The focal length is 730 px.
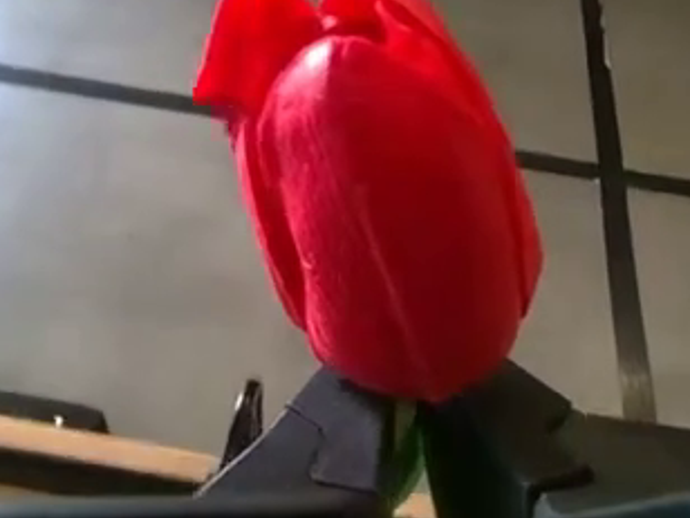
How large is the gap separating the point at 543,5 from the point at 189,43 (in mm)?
1211

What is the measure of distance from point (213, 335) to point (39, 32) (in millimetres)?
1195

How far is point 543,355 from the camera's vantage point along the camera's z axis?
1.59 meters

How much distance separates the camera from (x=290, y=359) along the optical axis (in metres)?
1.55

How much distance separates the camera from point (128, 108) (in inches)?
77.67

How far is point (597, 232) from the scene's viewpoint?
6.028ft

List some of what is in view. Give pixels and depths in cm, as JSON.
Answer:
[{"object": "red tulip", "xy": [381, 189], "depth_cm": 7.7}]

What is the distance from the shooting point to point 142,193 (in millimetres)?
1791

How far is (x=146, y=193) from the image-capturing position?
5.882 feet

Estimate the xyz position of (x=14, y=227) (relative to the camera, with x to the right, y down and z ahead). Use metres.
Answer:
(-0.770, -0.074, 1.695)

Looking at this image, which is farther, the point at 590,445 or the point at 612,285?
the point at 612,285

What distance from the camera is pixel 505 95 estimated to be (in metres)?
2.14

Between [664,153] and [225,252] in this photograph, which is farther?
[664,153]

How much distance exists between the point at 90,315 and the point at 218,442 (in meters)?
0.41

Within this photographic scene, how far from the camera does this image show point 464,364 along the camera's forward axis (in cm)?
8.2

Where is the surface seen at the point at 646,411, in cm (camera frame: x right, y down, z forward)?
(63.2, 31.8, 153.4)

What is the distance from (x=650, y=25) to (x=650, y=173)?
0.77 metres

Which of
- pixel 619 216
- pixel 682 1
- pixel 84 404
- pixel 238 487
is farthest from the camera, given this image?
pixel 682 1
